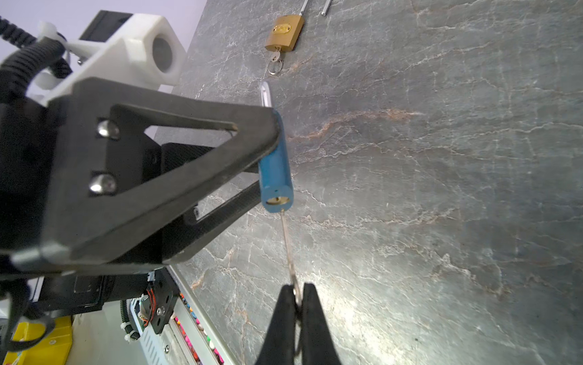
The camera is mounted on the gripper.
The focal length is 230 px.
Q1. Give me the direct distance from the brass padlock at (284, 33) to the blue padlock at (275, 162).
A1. About 0.29 m, straight-line.

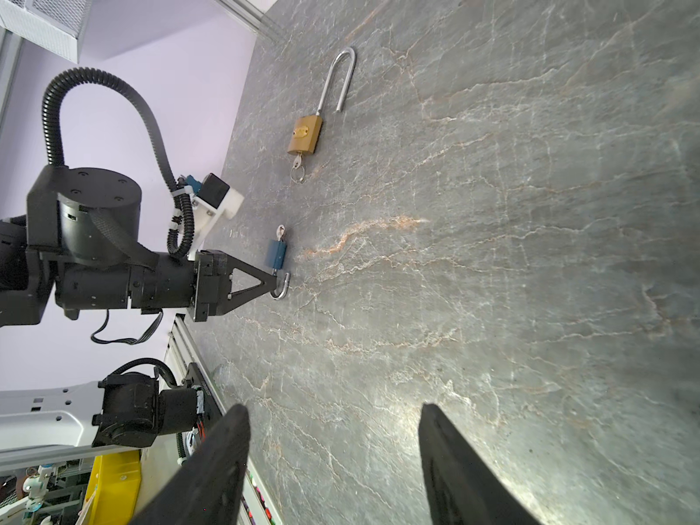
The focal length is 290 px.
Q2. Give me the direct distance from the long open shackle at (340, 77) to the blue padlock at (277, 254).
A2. About 0.23 m, straight-line.

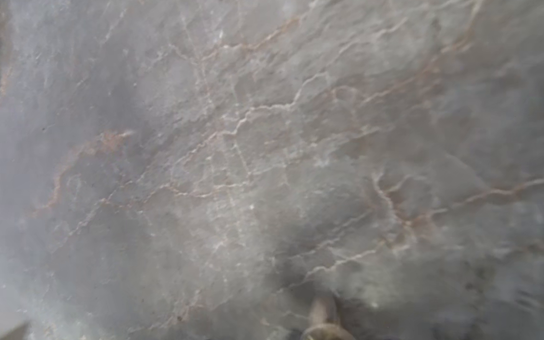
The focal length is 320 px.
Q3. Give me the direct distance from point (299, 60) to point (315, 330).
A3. About 0.08 m, straight-line.

